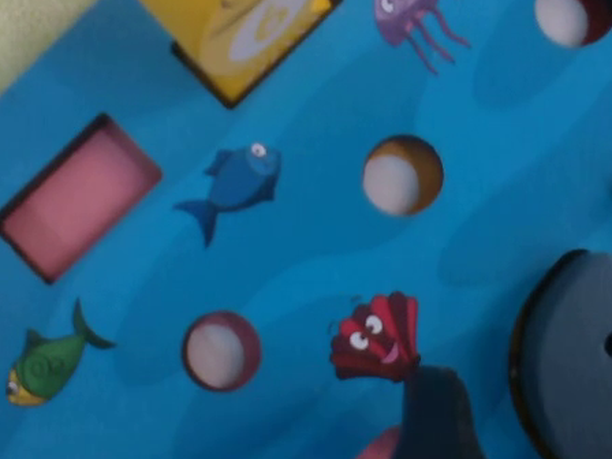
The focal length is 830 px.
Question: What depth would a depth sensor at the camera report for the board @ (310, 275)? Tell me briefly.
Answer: The board @ (310, 275) is at a depth of 5.5 inches.

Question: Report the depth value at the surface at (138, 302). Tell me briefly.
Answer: Measured from the camera, the surface at (138, 302) is 5.5 inches away.

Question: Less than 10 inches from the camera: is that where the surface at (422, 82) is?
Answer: yes

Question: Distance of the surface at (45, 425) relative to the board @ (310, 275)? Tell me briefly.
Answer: The surface at (45, 425) lies at a distance from the board @ (310, 275) of about 2.0 inches.

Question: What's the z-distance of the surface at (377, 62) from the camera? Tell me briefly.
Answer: Along the camera's viewing axis, the surface at (377, 62) is 5.5 inches out.

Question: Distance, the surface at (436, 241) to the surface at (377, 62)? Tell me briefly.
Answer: The surface at (436, 241) and the surface at (377, 62) sit about 1.2 inches from each other.

